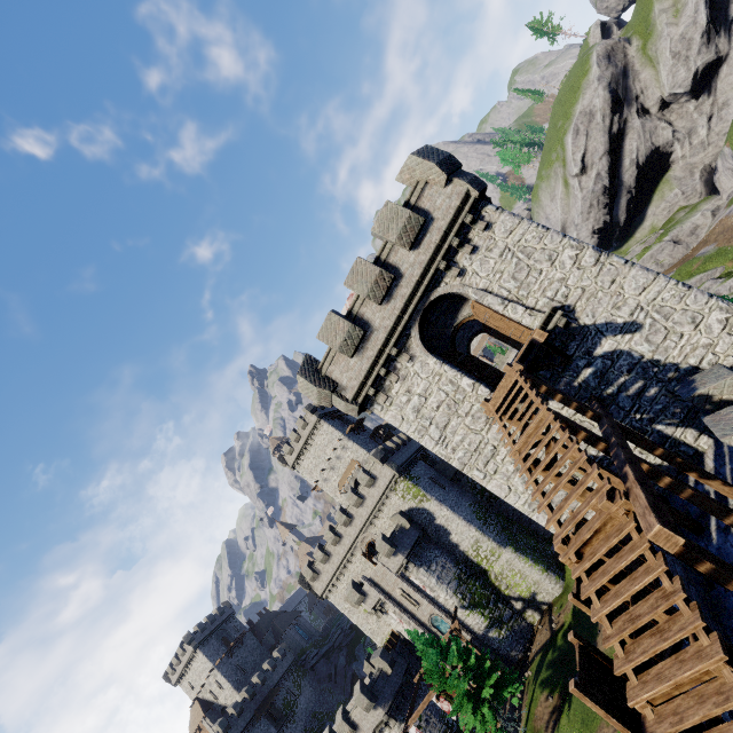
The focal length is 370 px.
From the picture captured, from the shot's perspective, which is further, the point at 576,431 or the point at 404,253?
the point at 404,253

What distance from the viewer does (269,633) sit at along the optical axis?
74938 millimetres

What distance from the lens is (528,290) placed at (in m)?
13.9

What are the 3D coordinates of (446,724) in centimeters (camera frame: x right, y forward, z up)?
(785, 3616, -3531)

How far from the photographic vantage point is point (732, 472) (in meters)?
10.4

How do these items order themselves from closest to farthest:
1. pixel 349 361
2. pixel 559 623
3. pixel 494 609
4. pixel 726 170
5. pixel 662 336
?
1. pixel 662 336
2. pixel 349 361
3. pixel 559 623
4. pixel 494 609
5. pixel 726 170

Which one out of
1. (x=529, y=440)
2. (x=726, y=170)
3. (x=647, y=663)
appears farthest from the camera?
(x=726, y=170)

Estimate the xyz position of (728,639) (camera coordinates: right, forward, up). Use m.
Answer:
(7.58, 7.66, -5.71)

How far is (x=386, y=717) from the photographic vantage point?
35625 millimetres

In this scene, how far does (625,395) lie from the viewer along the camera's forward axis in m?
12.8

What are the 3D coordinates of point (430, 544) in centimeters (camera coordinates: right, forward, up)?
(710, 4094, -1989)

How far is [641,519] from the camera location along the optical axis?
5898 mm

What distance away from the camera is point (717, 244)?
46031 millimetres

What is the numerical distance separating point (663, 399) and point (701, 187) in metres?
67.5

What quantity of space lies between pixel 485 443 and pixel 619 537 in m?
8.04

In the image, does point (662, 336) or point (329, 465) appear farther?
point (329, 465)

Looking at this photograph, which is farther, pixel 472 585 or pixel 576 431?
pixel 472 585

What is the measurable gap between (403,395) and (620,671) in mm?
10803

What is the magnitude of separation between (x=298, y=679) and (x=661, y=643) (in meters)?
83.0

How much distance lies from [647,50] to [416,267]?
2777 inches

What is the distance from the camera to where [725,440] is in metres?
8.07

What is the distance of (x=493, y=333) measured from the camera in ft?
72.5

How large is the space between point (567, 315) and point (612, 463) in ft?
18.0
